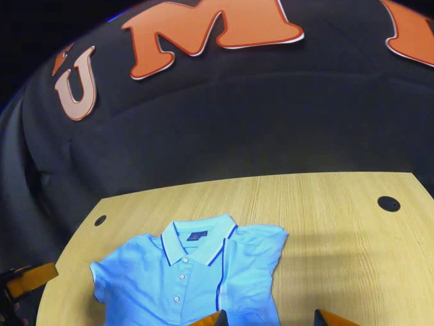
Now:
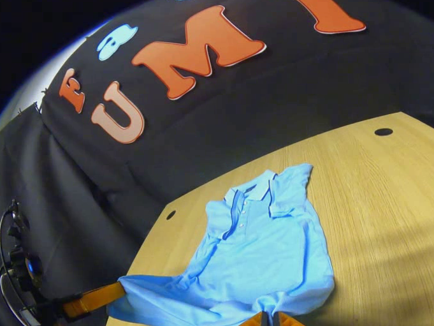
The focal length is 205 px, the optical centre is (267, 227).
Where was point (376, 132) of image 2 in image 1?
[379, 199]
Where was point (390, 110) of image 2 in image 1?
[402, 167]
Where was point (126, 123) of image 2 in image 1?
[79, 96]
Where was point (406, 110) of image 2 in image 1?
[419, 173]
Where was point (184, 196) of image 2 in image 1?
[121, 197]
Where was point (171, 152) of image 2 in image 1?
[116, 143]
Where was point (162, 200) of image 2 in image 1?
[97, 193]
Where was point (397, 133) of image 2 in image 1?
[405, 211]
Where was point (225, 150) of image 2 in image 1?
[181, 159]
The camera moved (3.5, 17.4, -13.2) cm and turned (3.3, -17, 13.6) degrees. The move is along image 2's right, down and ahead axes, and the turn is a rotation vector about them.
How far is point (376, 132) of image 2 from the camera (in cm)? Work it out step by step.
In image 1: (379, 199)
Lens distortion: too large to triangulate
Depth: about 44.9 cm
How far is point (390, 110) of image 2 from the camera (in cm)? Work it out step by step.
In image 1: (402, 167)
Lens distortion: too large to triangulate
Depth: about 46.7 cm
